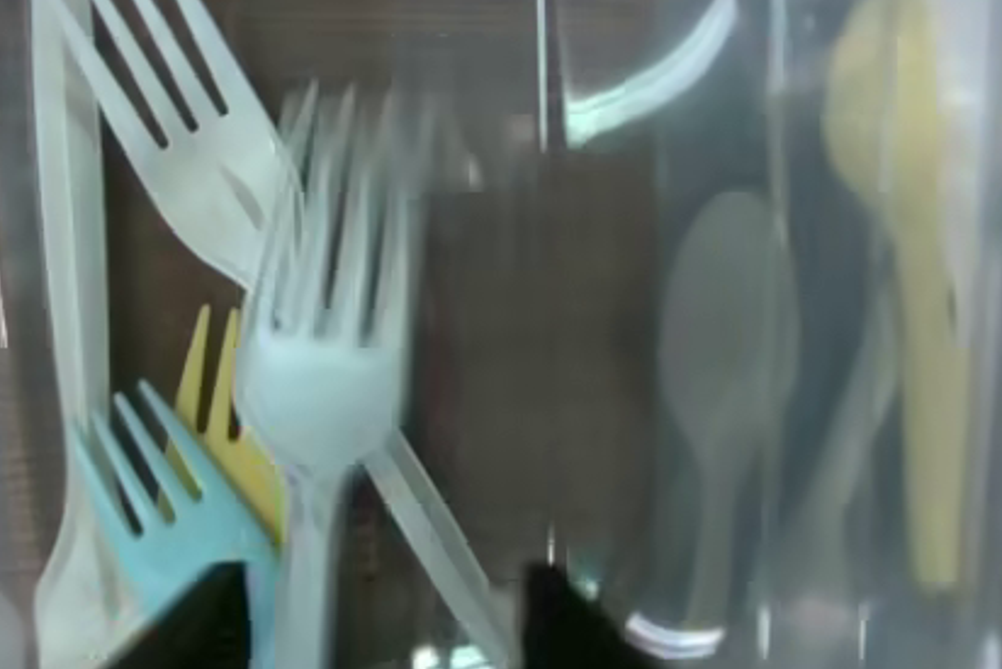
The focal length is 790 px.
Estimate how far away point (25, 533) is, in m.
0.156
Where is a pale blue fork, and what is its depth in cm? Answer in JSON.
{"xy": [210, 536], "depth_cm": 14.9}
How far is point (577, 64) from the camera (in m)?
0.172
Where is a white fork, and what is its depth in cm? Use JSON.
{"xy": [210, 164], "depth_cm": 15.5}
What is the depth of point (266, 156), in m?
0.157
